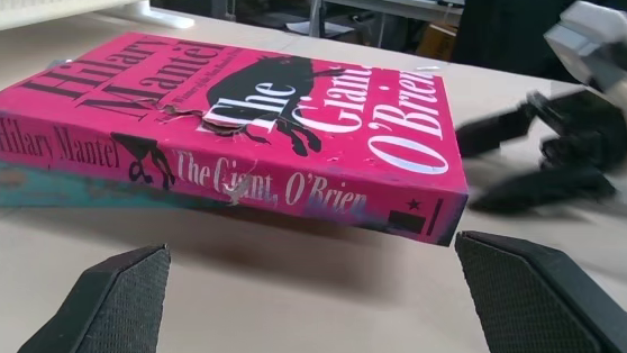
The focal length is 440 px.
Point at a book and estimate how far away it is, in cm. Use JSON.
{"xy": [297, 136], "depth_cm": 21.6}
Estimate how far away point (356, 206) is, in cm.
19.8
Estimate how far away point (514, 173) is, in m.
0.327
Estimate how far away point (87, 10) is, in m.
0.429
